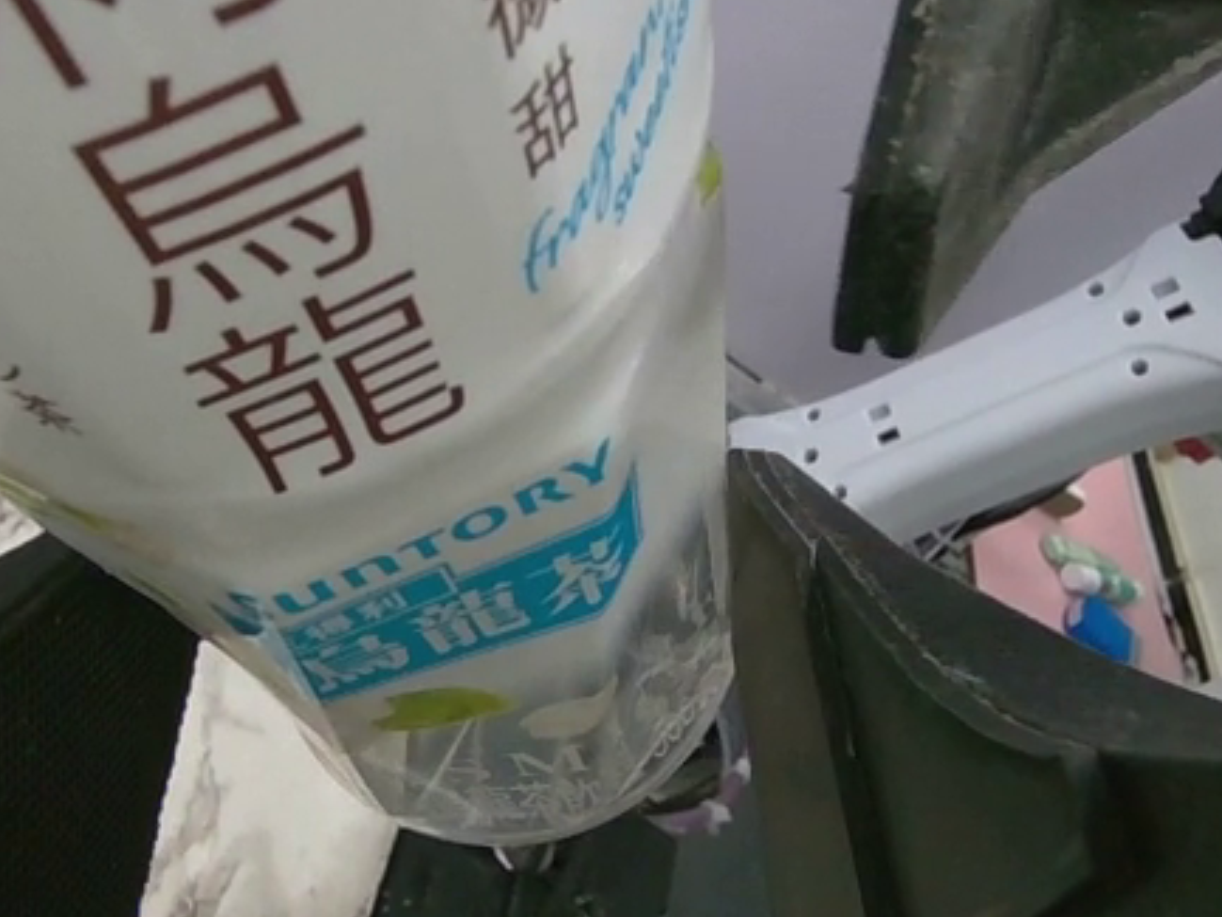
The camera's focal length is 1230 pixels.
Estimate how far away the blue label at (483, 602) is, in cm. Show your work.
Actual span ~ 3.2 cm
Edges: (309, 682), (638, 533)
Span in the image = sqrt((638 - 309)**2 + (682 - 533)**2) = 361 px
Depth = focal length * actual span / span in the image = 1230 * 3.2 / 361 = 10.9 cm
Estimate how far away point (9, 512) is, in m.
0.465
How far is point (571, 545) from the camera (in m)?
0.101
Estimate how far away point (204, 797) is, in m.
0.442
